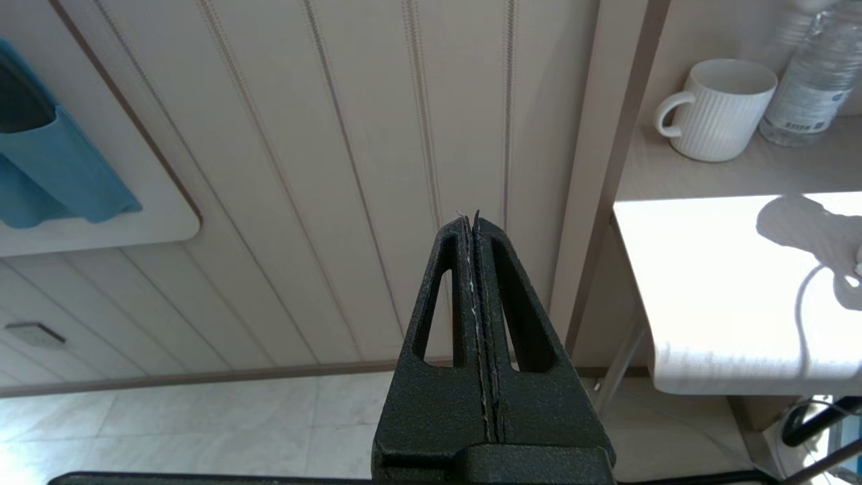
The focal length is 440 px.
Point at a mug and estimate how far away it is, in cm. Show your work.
Position in the image: (718, 108)
Edge pixels: (687, 156), (736, 59)
Size in pixels = sqrt((736 - 687)^2 + (156 - 59)^2) = 109 px
Physical size ≈ 11.8 cm
Depth = focal length * physical size / size in pixels = 440 * 11.8 / 109 = 47.6 cm
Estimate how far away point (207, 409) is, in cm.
101.0
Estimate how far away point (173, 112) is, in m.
0.562
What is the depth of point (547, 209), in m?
0.698
